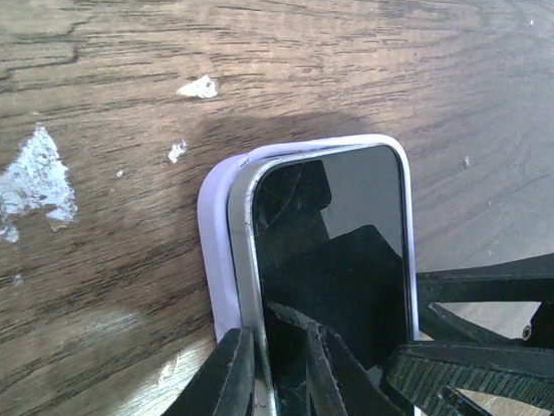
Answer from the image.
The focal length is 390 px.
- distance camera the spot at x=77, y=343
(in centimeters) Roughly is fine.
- 8 cm
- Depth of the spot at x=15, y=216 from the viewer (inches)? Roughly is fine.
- 3 in
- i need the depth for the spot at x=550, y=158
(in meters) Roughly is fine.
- 0.26 m
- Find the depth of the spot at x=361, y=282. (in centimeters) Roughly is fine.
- 12 cm
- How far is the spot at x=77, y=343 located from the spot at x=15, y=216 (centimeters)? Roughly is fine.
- 3 cm
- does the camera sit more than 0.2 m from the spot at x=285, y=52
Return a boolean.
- false
